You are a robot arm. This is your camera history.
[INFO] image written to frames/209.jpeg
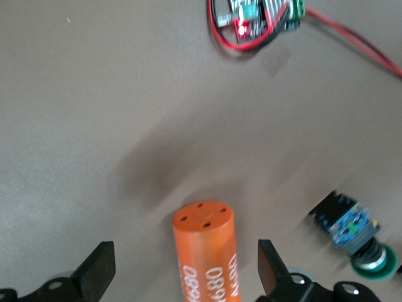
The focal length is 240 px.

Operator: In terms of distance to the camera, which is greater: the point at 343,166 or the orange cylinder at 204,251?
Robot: point at 343,166
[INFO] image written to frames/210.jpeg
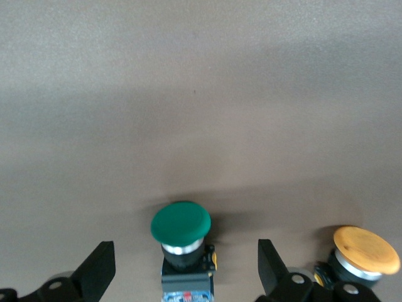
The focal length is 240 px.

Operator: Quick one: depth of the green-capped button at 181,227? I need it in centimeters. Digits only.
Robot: 15.4
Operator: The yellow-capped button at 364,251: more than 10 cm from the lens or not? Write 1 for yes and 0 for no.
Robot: 1
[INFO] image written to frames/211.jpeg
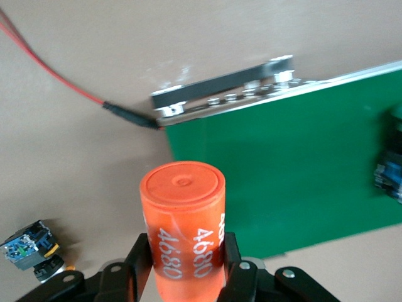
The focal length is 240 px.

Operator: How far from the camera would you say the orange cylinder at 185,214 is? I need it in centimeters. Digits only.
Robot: 11.3
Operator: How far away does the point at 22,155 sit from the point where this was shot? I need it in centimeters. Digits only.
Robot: 26.0
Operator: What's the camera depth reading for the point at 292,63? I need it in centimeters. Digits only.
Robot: 24.6
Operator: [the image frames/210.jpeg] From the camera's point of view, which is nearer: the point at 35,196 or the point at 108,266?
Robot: point at 108,266
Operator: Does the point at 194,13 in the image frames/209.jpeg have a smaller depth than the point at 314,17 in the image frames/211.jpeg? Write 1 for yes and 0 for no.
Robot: 1
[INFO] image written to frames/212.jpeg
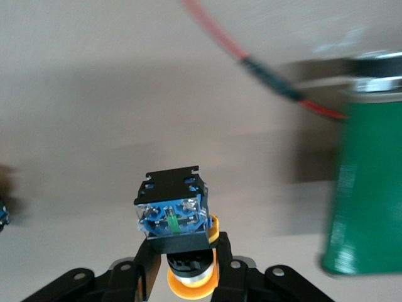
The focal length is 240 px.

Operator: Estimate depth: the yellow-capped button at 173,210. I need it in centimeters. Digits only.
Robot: 12.6
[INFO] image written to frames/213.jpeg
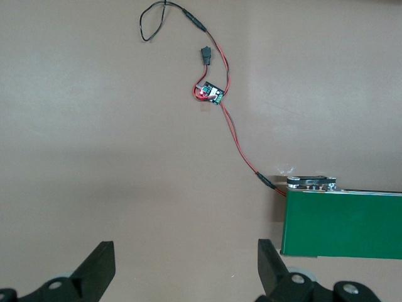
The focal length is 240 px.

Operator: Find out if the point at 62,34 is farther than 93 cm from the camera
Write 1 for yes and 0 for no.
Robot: 0
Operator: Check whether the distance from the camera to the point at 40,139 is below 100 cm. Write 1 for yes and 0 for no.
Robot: 1
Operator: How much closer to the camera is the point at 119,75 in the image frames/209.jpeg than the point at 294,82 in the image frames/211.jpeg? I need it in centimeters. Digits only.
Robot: 5.3
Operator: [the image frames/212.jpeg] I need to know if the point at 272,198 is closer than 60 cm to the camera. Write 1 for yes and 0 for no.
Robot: 1
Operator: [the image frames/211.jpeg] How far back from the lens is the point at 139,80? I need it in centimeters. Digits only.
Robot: 24.2
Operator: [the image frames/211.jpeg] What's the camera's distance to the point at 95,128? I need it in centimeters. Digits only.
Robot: 25.5
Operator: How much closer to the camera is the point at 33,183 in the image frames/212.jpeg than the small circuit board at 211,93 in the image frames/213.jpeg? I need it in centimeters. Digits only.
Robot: 30.7
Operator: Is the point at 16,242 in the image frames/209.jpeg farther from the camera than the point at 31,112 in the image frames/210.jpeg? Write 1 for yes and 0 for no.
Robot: 1
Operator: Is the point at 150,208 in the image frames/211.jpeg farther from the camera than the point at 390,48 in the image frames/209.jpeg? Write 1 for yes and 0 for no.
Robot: 0
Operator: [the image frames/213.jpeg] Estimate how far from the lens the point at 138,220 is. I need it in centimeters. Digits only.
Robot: 60.2
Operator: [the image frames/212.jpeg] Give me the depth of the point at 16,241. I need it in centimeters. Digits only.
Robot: 28.1
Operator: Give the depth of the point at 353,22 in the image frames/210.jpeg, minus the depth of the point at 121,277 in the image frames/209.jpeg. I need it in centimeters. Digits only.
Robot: -6.5
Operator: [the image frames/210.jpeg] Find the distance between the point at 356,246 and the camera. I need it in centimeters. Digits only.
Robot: 16.1
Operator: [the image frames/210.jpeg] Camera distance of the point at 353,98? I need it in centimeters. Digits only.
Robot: 14.6
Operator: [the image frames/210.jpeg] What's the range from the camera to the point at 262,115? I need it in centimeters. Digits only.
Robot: 15.0
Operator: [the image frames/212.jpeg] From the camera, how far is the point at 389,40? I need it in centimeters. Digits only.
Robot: 18.8
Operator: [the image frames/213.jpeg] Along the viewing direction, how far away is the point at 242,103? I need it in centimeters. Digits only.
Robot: 56.8
